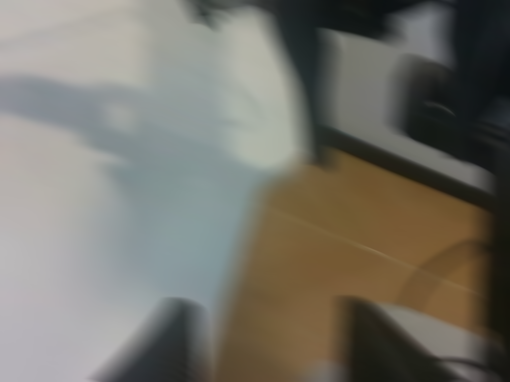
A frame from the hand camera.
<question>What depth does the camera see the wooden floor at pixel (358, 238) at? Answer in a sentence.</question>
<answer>The camera sees the wooden floor at pixel (358, 238) at a depth of 1.548 m.</answer>
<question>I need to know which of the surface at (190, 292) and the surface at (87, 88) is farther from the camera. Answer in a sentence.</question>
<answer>Comparing the surface at (190, 292) with the surface at (87, 88), the object at greater depth is the surface at (87, 88).</answer>
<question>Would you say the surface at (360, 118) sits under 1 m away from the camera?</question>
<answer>No</answer>
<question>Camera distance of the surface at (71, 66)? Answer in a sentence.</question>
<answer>The surface at (71, 66) has a depth from the camera of 0.361 m.</answer>
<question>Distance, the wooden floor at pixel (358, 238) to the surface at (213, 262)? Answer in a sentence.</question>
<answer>A straight line from the wooden floor at pixel (358, 238) to the surface at (213, 262) would be 1.302 m long.</answer>
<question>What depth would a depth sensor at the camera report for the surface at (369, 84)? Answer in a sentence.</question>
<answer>In camera coordinates, the surface at (369, 84) has a depth of 1.549 m.</answer>
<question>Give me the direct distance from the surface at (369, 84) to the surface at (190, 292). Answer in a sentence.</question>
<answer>A string stretched from the surface at (369, 84) to the surface at (190, 292) would measure 1.383 m.</answer>
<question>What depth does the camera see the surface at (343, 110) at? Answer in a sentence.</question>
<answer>The scene depth at the surface at (343, 110) is 1.672 m.</answer>
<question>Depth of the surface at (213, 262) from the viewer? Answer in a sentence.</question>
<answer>The distance from the camera to the surface at (213, 262) is 0.301 m.</answer>
